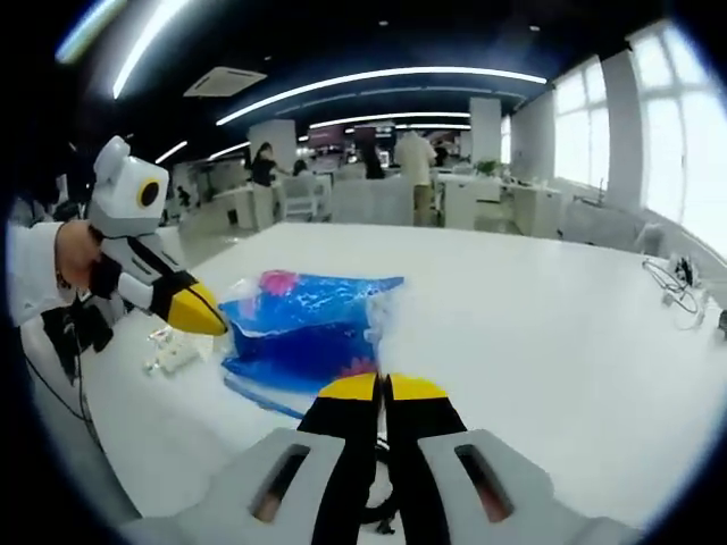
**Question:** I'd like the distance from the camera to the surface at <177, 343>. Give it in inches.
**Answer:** Approximately 12.3 in.

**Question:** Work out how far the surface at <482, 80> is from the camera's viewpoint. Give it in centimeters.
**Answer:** Approximately 335.0 cm.

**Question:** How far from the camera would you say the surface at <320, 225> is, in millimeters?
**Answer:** Approximately 1101 mm.

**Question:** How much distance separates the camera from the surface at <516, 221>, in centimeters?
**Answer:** Approximately 344.8 cm.

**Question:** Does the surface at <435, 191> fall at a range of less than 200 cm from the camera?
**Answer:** No.

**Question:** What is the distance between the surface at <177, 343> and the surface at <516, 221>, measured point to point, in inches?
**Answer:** Approximately 165.5 in.

